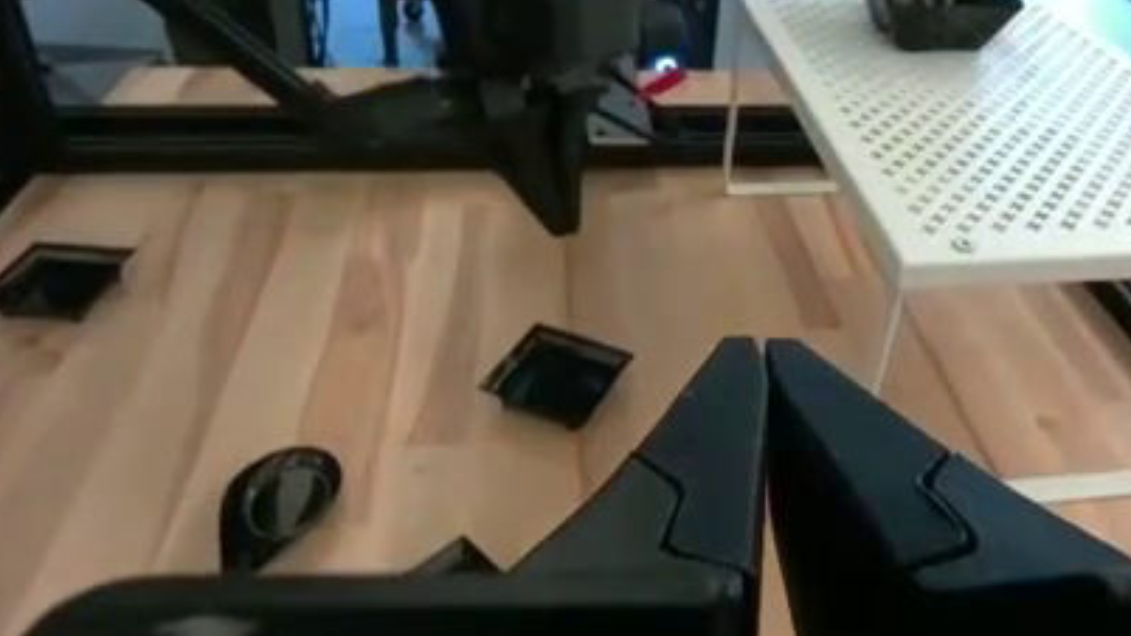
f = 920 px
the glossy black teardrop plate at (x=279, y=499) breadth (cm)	6
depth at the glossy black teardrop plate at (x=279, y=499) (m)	0.41
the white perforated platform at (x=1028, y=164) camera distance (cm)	43
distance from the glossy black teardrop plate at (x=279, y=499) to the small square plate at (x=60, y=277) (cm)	25
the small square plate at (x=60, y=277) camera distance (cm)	54
